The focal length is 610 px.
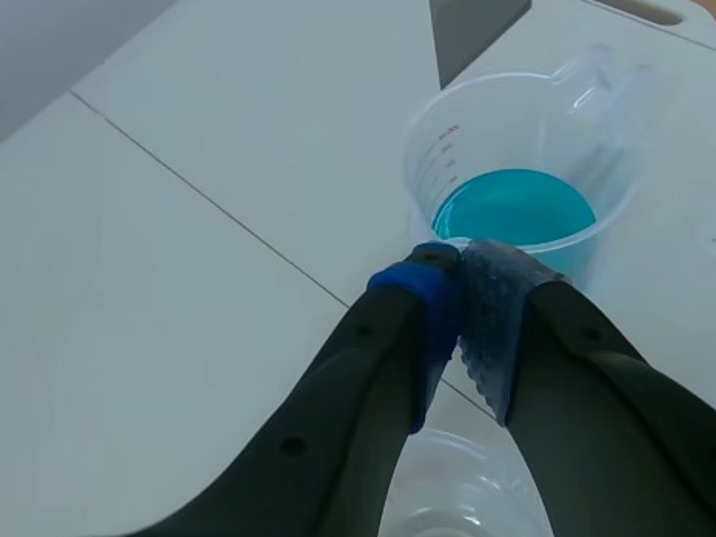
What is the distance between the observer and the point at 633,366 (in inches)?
3.17

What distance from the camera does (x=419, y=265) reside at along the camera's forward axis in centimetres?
11.7

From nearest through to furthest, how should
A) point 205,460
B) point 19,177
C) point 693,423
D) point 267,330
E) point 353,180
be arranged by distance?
point 693,423
point 205,460
point 267,330
point 353,180
point 19,177

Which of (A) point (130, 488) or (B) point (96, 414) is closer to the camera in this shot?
(A) point (130, 488)

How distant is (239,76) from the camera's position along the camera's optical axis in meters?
0.423

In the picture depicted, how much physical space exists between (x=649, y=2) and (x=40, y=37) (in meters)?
0.508

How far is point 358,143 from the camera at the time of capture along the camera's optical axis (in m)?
0.370

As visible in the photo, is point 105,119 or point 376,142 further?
point 105,119

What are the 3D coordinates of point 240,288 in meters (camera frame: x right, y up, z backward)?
(-0.064, -0.011, -0.340)

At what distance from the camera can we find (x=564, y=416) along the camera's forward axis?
9.1 centimetres

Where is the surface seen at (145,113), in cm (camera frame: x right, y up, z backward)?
(-14.6, 10.8, -42.7)

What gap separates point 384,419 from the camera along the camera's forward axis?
3.58 inches

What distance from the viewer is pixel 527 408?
0.105 metres

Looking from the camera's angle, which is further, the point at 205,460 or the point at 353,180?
the point at 353,180

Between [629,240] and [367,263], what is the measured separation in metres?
0.136

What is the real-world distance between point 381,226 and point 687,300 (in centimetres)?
16.1

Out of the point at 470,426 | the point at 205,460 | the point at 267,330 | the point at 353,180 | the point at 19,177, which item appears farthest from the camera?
the point at 19,177

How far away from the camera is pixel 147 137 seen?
1.360ft

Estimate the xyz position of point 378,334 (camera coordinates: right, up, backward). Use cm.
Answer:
(0.3, -1.0, -9.4)

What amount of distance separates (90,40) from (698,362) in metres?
0.583

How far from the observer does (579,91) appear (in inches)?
10.03

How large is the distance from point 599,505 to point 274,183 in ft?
1.026

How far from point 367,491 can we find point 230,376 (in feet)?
0.803
